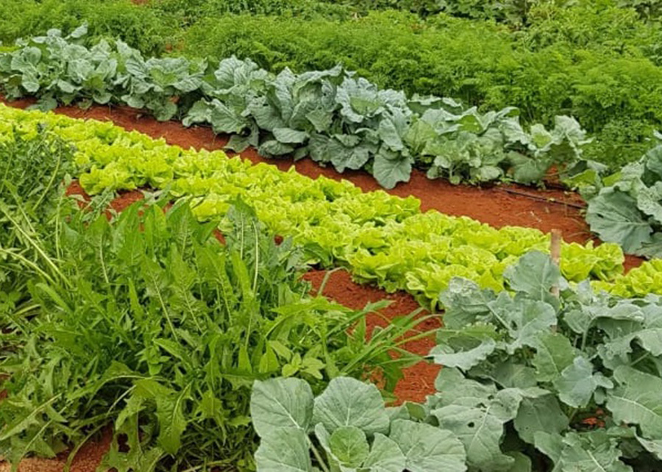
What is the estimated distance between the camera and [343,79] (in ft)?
23.2

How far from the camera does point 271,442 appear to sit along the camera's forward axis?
7.97 ft

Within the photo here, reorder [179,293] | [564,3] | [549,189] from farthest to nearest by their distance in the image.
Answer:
[564,3] > [549,189] > [179,293]

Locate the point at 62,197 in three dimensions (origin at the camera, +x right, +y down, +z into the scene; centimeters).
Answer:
(-132, -19, 427)

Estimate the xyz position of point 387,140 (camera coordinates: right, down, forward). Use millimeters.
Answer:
(421, -719, 6477)

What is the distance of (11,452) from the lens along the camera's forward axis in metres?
3.13

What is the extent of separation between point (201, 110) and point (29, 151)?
342 centimetres

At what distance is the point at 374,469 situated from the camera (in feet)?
7.90

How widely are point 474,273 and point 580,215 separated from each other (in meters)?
2.12

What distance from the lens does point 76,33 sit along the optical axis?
30.8 feet

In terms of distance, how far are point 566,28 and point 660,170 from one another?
15.3 feet

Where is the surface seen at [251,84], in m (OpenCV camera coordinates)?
(-0.68, -1.30, 7.41)

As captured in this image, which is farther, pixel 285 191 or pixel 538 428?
pixel 285 191

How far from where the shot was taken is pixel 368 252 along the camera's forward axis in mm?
4641

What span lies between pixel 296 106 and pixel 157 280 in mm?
3916

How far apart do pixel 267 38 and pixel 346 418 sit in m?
7.52

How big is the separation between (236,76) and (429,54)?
198 cm

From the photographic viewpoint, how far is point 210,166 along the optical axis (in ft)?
19.3

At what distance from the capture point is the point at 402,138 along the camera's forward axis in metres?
6.66

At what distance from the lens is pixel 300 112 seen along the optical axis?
6.88 meters

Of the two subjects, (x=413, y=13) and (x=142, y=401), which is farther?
(x=413, y=13)

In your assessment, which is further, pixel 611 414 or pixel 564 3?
pixel 564 3

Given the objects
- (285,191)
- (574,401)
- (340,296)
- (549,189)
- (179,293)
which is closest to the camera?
(574,401)
